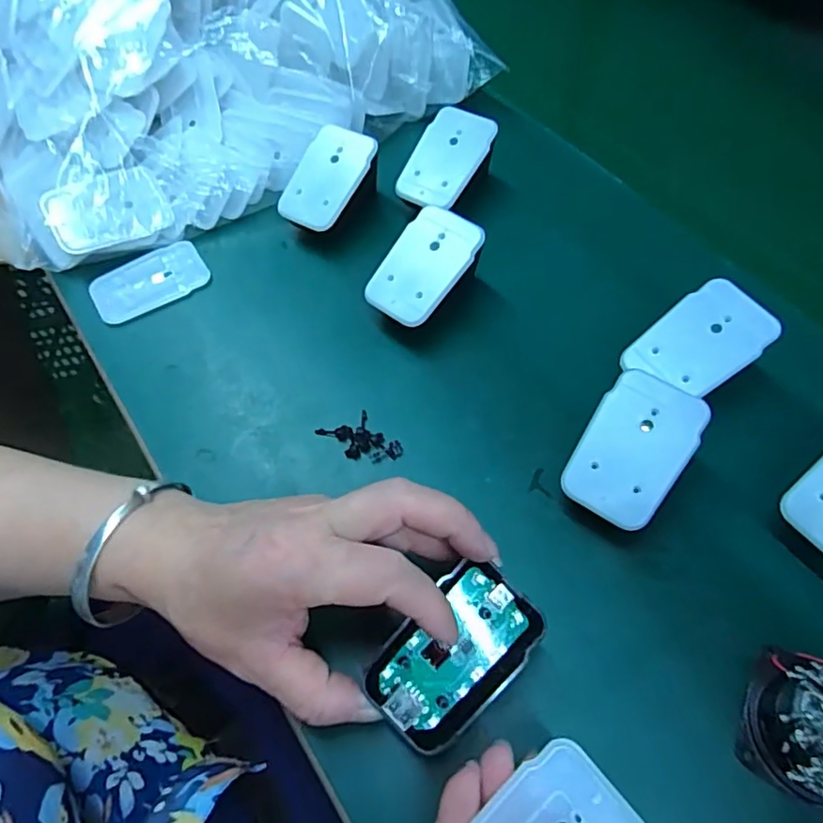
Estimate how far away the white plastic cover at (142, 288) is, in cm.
38.0
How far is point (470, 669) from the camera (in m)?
0.230
